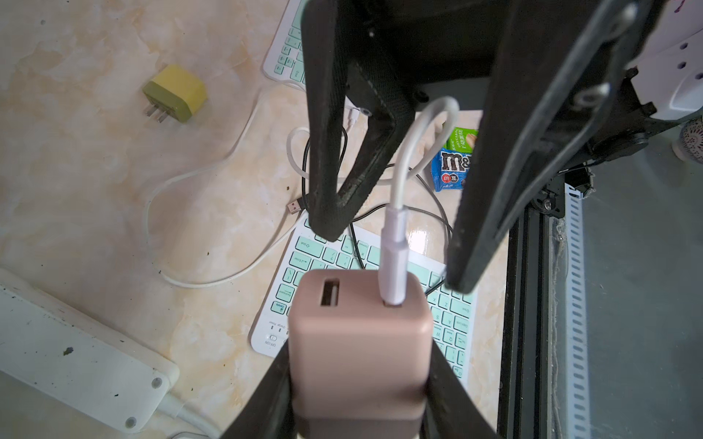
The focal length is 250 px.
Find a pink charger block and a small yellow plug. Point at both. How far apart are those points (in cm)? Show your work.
Pink charger block: pixel (357, 315), depth ≈ 6.6 cm
Small yellow plug: pixel (176, 93), depth ≈ 26.3 cm
Difference in the image plane ≈ 24.0 cm
Depth difference = 26.3 - 6.6 = 19.7 cm
Straight-line distance = √(difference in the image plane² + depth difference²) = √(24.0² + 19.7²) = 31.0 cm
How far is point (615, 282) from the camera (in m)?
0.400
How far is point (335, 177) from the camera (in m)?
0.087
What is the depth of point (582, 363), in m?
0.342
